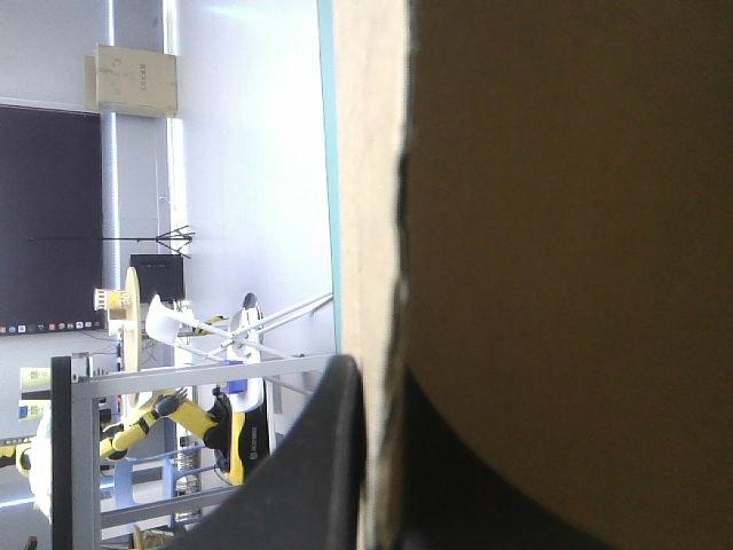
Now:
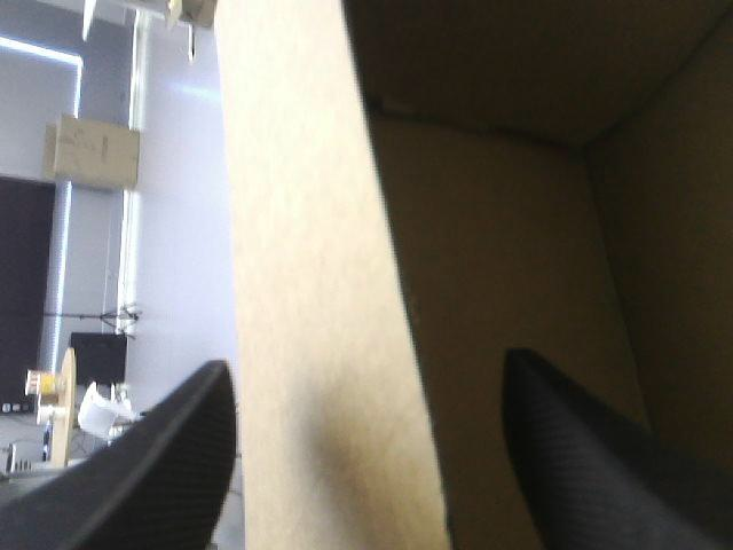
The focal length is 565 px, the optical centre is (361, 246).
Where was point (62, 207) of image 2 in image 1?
[108, 138]
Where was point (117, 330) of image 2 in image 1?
[173, 251]
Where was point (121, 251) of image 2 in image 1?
[170, 177]
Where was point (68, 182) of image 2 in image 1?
[111, 113]
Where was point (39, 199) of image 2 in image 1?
[85, 131]
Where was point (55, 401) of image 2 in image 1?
[123, 316]
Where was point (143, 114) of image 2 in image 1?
[178, 39]
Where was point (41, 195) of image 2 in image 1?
[87, 126]
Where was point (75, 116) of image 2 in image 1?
[110, 44]
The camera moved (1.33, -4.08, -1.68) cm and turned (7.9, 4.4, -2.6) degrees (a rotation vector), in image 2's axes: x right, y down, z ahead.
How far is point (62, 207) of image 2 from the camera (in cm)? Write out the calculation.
In image 1: (108, 138)
Lens distortion: small
Without the rotation = (108, 138) rotated by (-7.9, -4.4, 2.6) degrees = (63, 202)
Shift in y = 202 − 207 = -5 px, too small to triangulate
Depth by eye ≈ 354.6 cm
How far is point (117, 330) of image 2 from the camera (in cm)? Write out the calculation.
In image 1: (173, 251)
Lens distortion: small
Without the rotation = (173, 251) rotated by (-7.9, -4.4, 2.6) degrees = (119, 321)
Shift in y = 321 − 330 = -9 px, too small to triangulate
Depth by eye ≈ 354.3 cm
